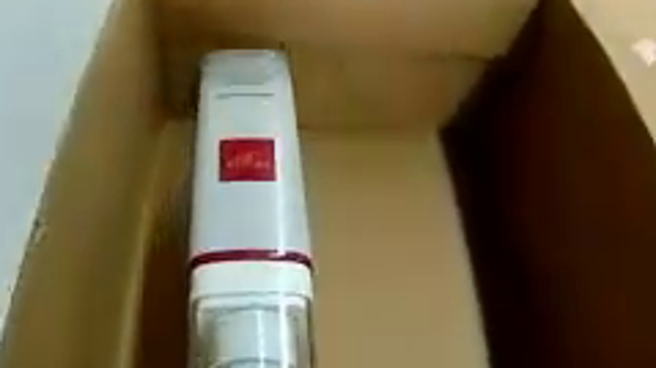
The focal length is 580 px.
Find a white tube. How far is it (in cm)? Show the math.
Location: (251, 278)
Opposite edges: (190, 258), (308, 258)
Apparent size = 308 - 190 = 118 px
Real size ~ 2.5 cm
Depth = focal length * real size / apparent size = 580 * 2.5 / 118 = 12.3 cm
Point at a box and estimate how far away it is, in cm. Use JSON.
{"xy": [580, 256], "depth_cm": 16.0}
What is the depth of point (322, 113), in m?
0.245
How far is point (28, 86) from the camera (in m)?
0.269
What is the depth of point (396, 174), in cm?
23.6
